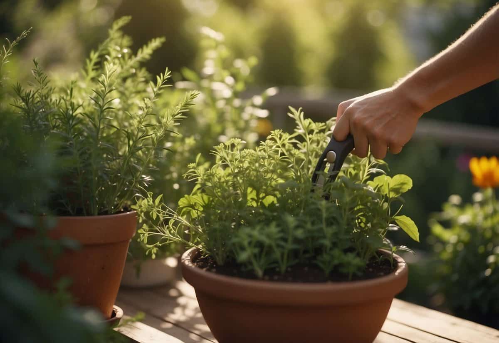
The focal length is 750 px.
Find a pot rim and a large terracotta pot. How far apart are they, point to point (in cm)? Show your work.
Pot rim: at (295, 289), depth: about 91.1 cm
Large terracotta pot: at (94, 257), depth: about 100.1 cm
Difference in the image plane: about 26.4 cm
Depth difference = 100.1 - 91.1 = 9.0 cm
Distance = sqrt(difference in the image plane^2 + depth difference^2) = sqrt(26.4^2 + 9.0^2) = 27.9 cm
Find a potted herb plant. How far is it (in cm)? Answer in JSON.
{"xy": [100, 157], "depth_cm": 101.5}
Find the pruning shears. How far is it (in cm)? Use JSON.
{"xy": [333, 160], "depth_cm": 105.9}
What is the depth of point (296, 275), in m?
0.962
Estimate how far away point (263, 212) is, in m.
0.994
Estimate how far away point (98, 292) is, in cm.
101.9
